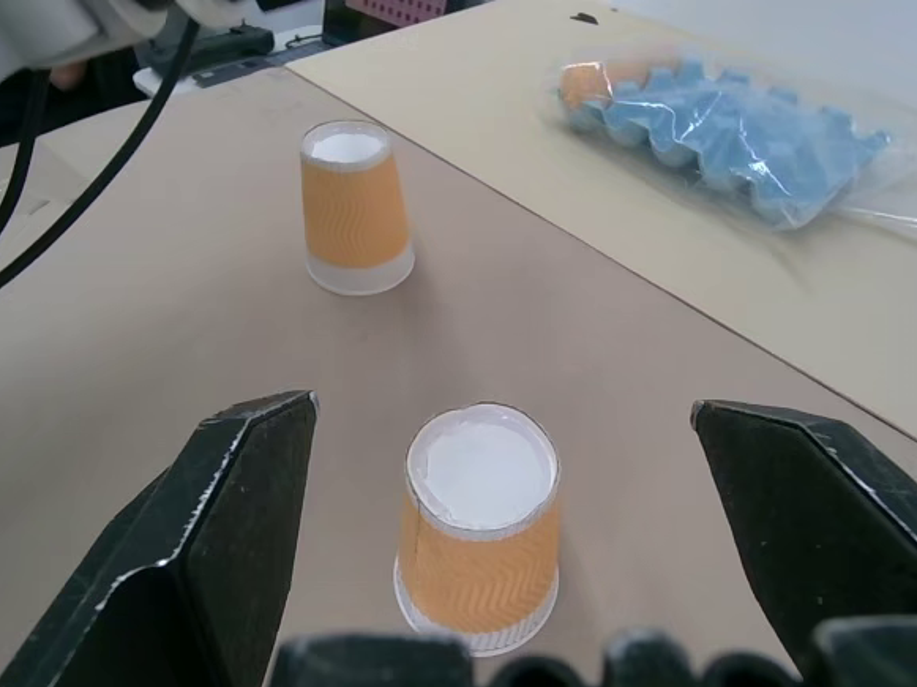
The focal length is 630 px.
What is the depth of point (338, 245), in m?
0.372
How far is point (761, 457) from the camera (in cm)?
8.3
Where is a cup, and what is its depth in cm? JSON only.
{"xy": [354, 206], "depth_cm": 35.6}
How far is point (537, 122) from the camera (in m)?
0.556
